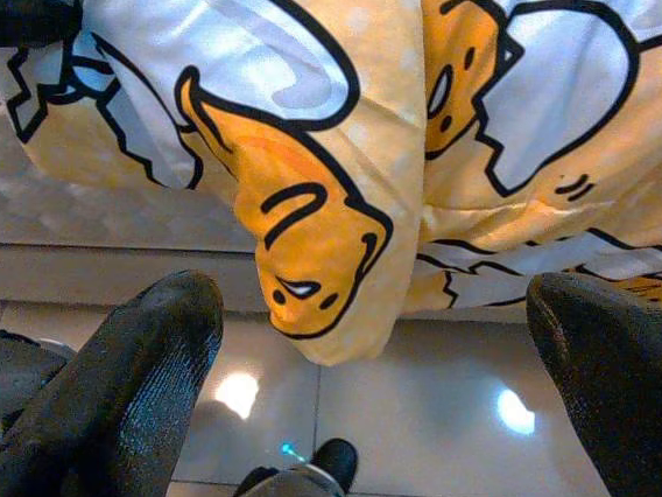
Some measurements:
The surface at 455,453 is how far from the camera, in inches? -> 27.6
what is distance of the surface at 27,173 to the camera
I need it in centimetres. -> 41.5
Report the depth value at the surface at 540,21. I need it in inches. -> 10.1
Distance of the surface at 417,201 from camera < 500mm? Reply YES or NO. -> YES
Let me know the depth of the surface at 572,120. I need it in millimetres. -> 287
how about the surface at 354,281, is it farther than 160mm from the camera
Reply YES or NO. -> YES
